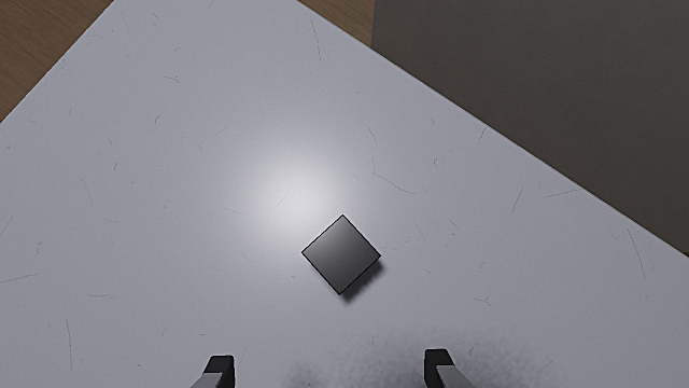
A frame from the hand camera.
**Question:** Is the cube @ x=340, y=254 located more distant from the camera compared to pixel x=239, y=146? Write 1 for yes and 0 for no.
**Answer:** 0

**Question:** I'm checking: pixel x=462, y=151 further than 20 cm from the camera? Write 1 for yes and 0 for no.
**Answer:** 1

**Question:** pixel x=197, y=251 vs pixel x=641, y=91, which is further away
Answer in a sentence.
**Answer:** In this photo, of pixel x=197, y=251 and pixel x=641, y=91, the more distant one is pixel x=641, y=91.

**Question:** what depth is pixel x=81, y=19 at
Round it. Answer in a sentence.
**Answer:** Pixel x=81, y=19 appears at a camera distance of 117 cm.

